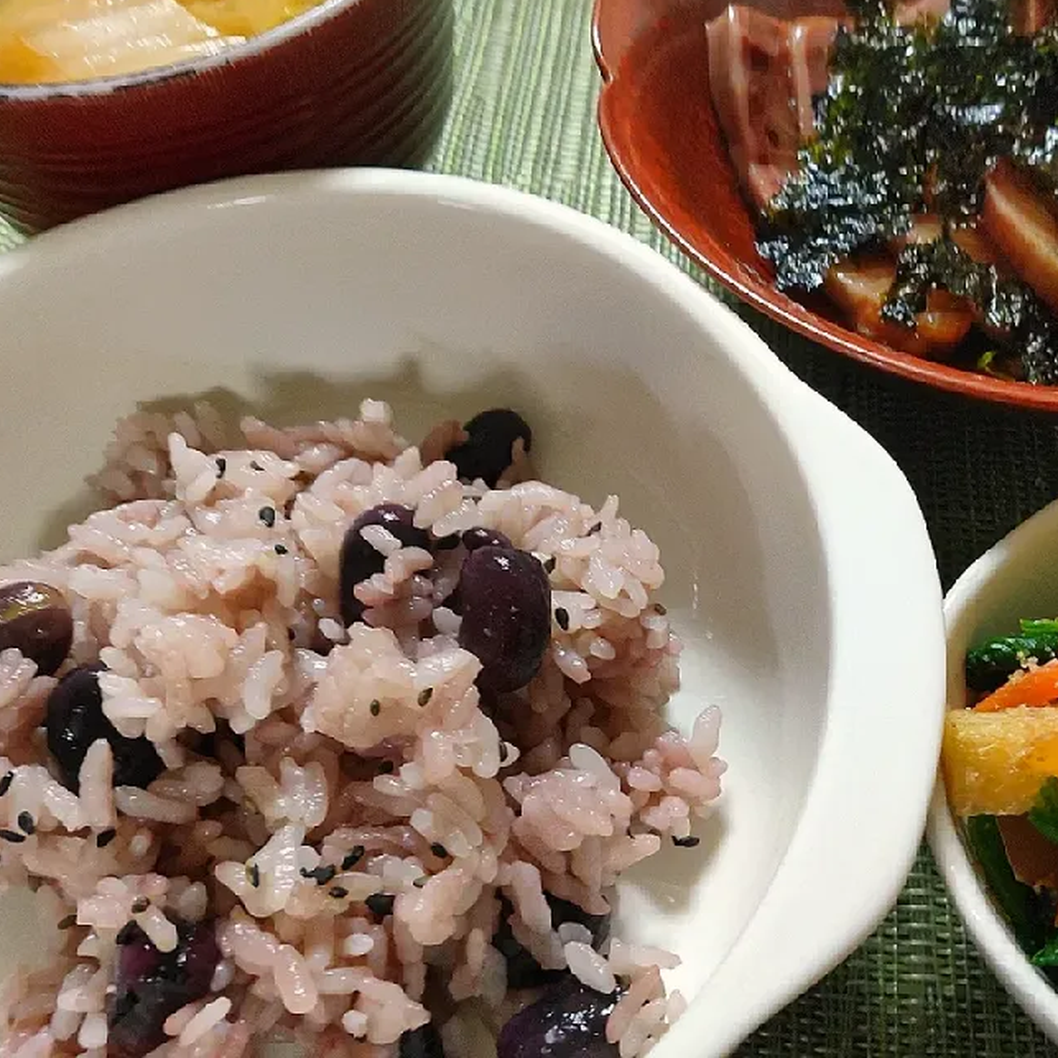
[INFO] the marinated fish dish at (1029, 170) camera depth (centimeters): 28
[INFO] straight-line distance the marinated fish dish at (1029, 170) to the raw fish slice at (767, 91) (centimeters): 5
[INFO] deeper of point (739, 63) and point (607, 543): point (739, 63)
